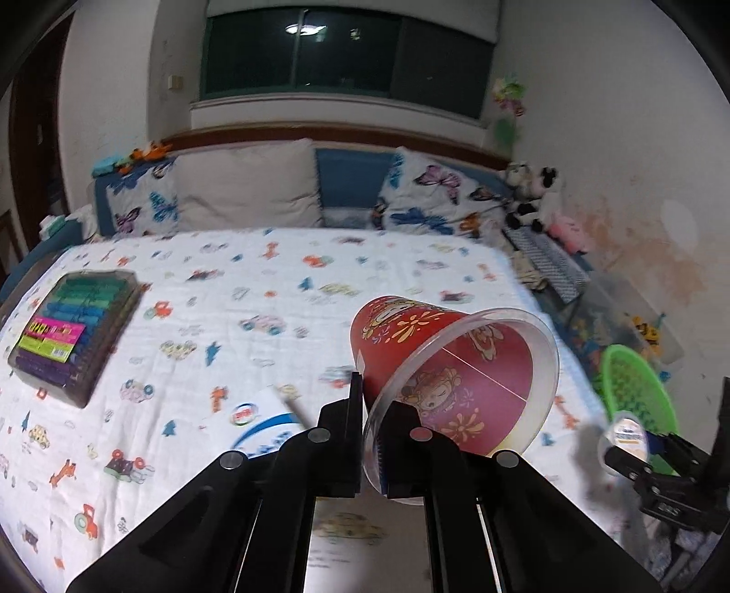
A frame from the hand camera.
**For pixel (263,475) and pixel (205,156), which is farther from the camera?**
Looks like pixel (205,156).

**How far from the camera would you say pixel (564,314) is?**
About 88.6 cm.

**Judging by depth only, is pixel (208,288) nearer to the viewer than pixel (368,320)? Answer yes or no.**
no

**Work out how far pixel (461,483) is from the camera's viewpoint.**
The camera is 5.6 cm from pixel (461,483).

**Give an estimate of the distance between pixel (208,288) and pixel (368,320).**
Around 29.2 cm.

